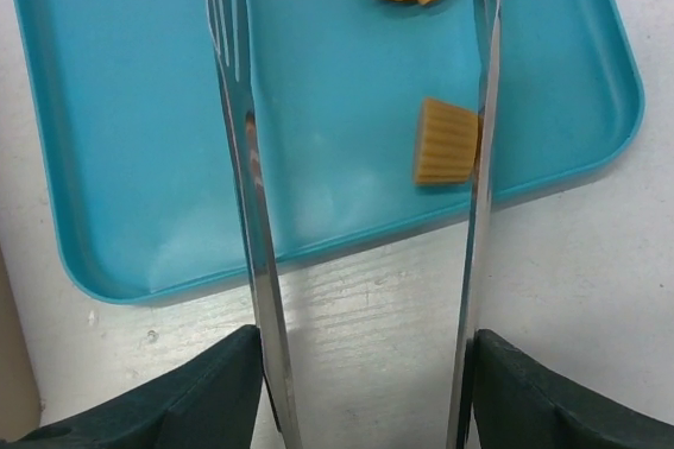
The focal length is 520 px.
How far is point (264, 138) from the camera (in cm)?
17.0
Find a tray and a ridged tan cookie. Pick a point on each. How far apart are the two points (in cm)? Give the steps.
Tray: at (137, 147), depth ≈ 17.4 cm
Ridged tan cookie: at (443, 140), depth ≈ 14.8 cm
Difference in the image plane ≈ 10.0 cm
Depth difference = 17.4 - 14.8 = 2.6 cm
Straight-line distance = √(difference in the image plane² + depth difference²) = √(10.0² + 2.6²) = 10.3 cm
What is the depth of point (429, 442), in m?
0.153
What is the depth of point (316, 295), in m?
0.162
